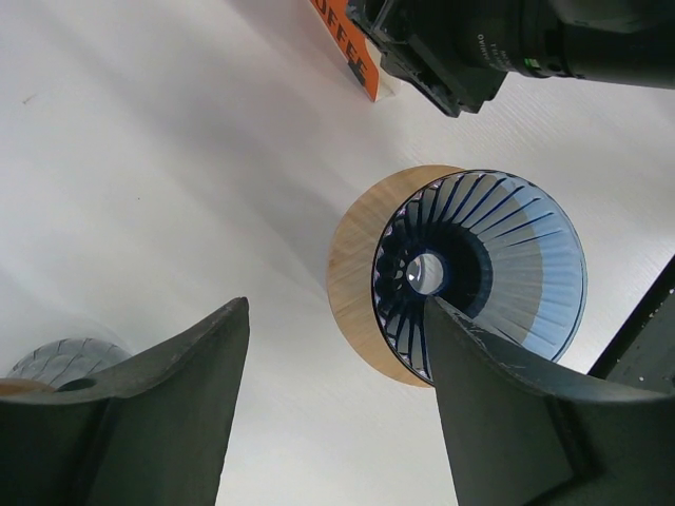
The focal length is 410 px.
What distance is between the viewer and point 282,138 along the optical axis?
0.350 m

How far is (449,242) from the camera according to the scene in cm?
21.8

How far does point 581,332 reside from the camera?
1.281ft

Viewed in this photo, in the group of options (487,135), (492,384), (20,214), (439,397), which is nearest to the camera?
(492,384)

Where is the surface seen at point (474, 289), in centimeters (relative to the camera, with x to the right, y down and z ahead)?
(7.1, 1.8, 22.0)

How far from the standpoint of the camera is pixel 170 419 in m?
0.082

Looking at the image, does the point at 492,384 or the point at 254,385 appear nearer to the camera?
the point at 492,384

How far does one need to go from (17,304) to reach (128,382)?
0.324m

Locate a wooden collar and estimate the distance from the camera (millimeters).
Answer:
[353, 264], 217 millimeters

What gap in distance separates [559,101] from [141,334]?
16.84 inches

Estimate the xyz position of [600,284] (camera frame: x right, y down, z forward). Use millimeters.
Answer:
(250, 27, 393)

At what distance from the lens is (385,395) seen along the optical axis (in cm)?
36.1

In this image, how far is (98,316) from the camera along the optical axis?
1.072ft

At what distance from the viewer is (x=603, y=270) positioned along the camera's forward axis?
15.51 inches

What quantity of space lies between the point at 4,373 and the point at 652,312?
1.880 ft

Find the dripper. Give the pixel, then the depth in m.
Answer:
(475, 274), 0.220 m

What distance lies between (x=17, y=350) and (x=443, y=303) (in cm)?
34.4

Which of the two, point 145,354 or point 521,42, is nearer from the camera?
point 145,354

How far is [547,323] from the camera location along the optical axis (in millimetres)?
189
